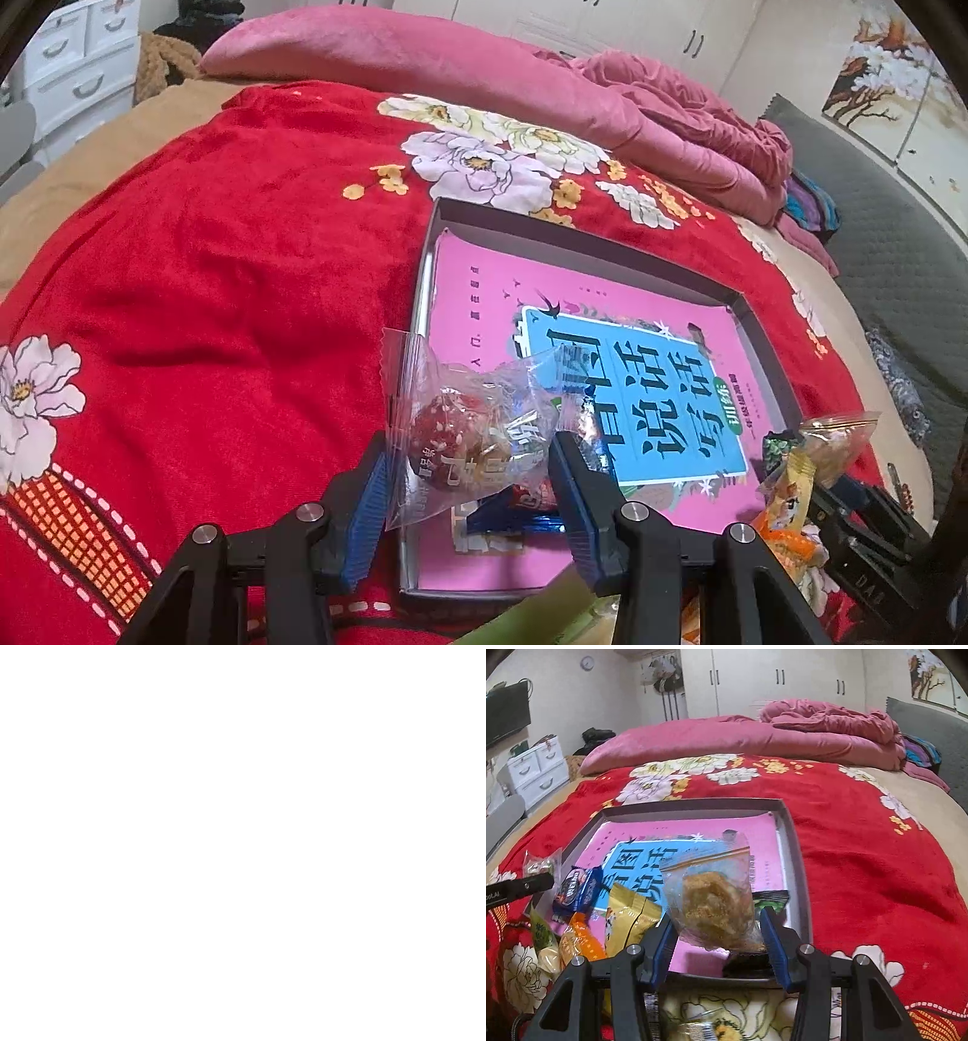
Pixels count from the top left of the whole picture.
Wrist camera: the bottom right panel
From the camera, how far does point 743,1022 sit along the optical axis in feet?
0.313

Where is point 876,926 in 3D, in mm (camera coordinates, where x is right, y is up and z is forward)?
(150, -76, 141)

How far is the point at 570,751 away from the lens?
1.452m

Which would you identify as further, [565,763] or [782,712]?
[565,763]

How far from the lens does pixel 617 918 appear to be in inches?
3.71

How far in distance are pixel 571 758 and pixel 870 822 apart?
2042 mm

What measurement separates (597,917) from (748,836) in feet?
0.667

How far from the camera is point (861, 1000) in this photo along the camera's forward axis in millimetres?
40

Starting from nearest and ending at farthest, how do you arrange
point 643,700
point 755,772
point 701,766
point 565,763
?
point 755,772 → point 701,766 → point 565,763 → point 643,700

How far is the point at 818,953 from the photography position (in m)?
0.068

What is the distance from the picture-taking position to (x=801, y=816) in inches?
10.49

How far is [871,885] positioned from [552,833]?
56.6 centimetres

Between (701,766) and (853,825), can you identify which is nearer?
(853,825)

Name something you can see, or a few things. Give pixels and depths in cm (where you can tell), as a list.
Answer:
- blue wrapped snack (577, 888): 16.9 cm
- brown cake (713, 898): 9.4 cm
- grey shallow box (797, 860): 18.2 cm
- green pack (541, 934)
- yellow pack (626, 921): 9.4 cm
- orange pack (580, 940): 8.7 cm

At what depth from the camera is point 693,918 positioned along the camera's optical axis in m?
0.094

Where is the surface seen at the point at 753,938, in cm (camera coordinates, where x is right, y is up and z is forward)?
(1.6, -5.3, 10.4)

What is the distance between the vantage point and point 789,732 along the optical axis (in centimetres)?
55.4

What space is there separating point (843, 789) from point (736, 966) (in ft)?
1.182
